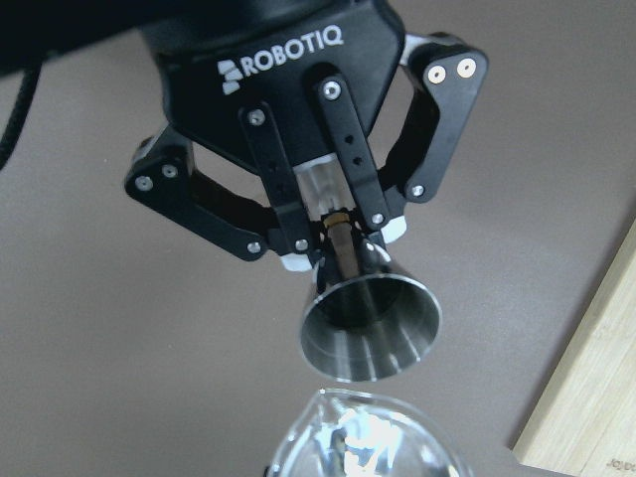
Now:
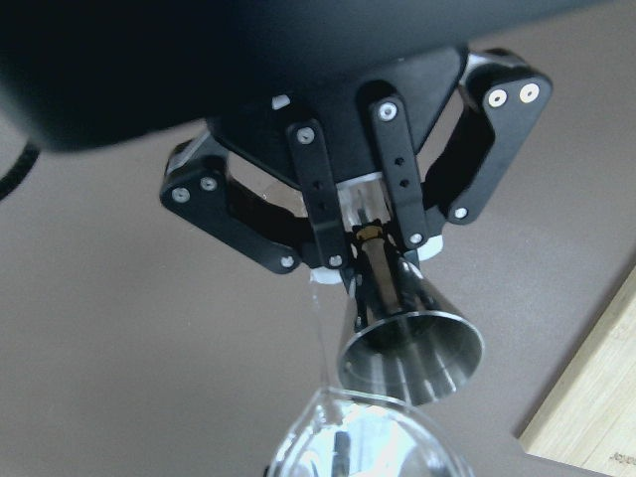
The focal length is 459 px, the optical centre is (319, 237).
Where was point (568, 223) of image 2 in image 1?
[540, 225]
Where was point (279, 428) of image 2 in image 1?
[267, 451]
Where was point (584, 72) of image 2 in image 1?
[540, 77]
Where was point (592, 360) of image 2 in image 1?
[578, 362]
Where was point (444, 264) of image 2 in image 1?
[420, 272]
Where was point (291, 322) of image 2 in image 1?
[272, 339]
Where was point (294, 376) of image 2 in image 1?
[279, 395]
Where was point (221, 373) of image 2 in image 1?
[204, 396]
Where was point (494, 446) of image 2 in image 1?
[488, 459]
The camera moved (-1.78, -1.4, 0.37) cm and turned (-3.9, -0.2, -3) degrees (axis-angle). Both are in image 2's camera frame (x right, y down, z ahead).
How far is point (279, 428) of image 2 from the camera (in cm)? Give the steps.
Same point in image 1: (267, 451)
Lens distortion: small
With the camera's turn undone = (267, 451) rotated by (3.9, 0.2, 3) degrees = (260, 411)
Disparity in x = 260 − 279 = -19 px
Pixels from centre = 260 − 319 = -59 px
Depth = (focal length × move right − pixels from centre × move ahead) / disparity = (459 × (-1.78) − (-59) × 0.37) / (-19) = (-817.02 − (-21.83)) / (-19) = -795.19 / (-19) = 41.9 cm
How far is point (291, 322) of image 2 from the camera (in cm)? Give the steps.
Same point in image 1: (272, 339)
Lens distortion: small
With the camera's turn undone = (272, 339) rotated by (3.9, 0.2, 3) degrees = (270, 304)
Disparity in x = 270 − 291 = -21 px
Pixels from centre = 270 − 319 = -49 px
Depth = (focal length × move right − pixels from centre × move ahead) / disparity = (459 × (-1.78) − (-49) × 0.37) / (-21) = (-817.02 − (-18.13)) / (-21) = -798.89 / (-21) = 38.0 cm
